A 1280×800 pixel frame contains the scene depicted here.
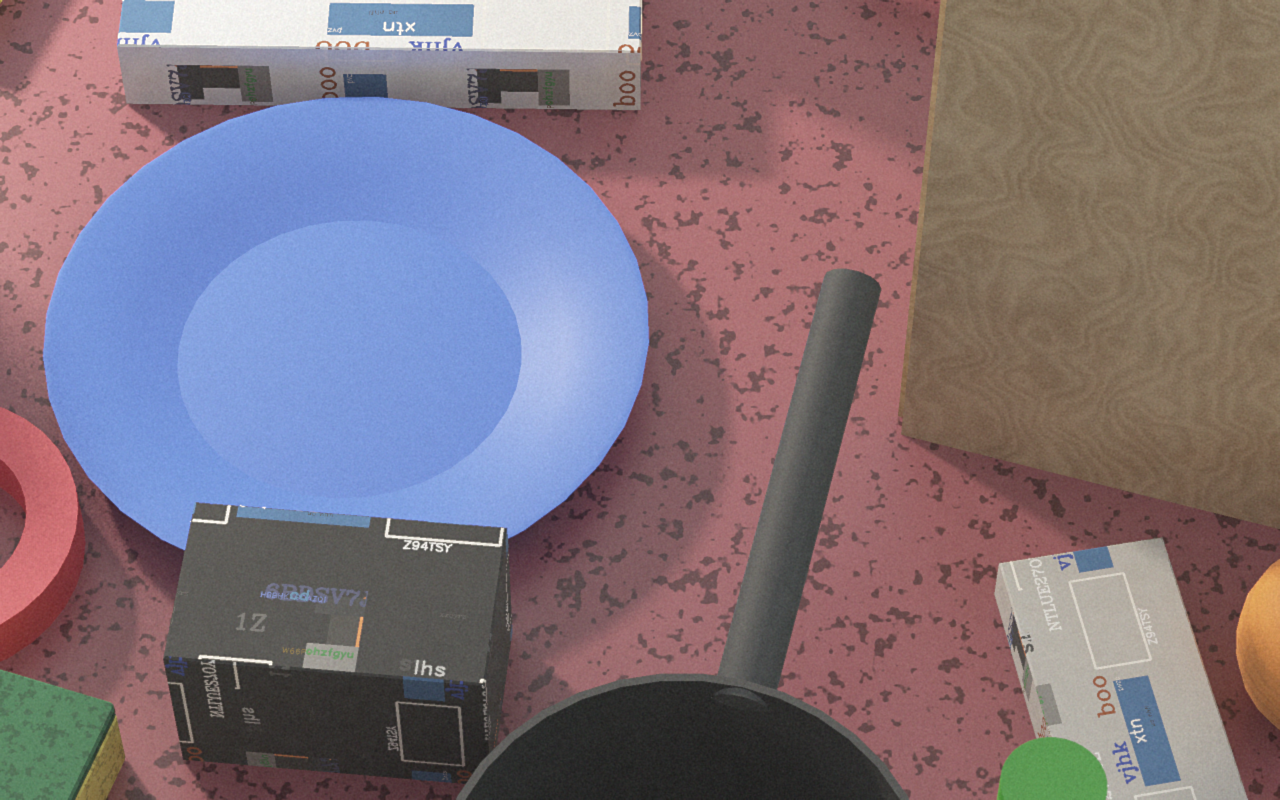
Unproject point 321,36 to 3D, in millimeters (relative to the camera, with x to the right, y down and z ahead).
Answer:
(-133, -152, 1530)

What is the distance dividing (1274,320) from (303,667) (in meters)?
0.37

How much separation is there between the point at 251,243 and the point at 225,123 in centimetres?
5.4

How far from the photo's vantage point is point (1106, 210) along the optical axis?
1312mm

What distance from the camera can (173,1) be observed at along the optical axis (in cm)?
154.1

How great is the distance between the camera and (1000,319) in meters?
1.38

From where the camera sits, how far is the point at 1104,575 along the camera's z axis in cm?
139.3

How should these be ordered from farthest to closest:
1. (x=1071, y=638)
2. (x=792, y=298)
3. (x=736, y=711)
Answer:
1. (x=792, y=298)
2. (x=1071, y=638)
3. (x=736, y=711)

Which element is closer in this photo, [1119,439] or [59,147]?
[1119,439]

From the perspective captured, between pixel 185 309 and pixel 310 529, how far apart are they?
17.9 cm

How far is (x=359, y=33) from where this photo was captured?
5.023ft

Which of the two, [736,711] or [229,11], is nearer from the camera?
[736,711]

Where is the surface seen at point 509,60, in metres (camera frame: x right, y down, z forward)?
(-0.055, -0.142, 1.531)

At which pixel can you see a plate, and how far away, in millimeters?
(347, 322), 1486 millimeters

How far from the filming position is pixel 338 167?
1.52 meters

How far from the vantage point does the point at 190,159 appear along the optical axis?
4.970ft

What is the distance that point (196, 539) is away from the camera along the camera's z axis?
4.402ft

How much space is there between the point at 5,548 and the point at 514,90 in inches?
11.65
